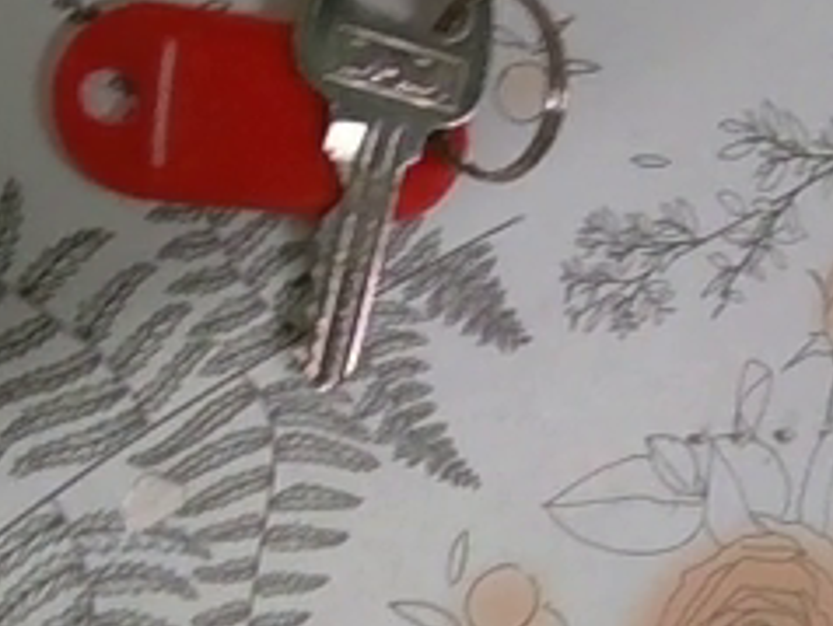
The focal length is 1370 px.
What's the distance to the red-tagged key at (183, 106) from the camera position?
0.15 m
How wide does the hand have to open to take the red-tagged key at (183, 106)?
0.03 m
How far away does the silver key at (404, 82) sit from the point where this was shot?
0.16 m
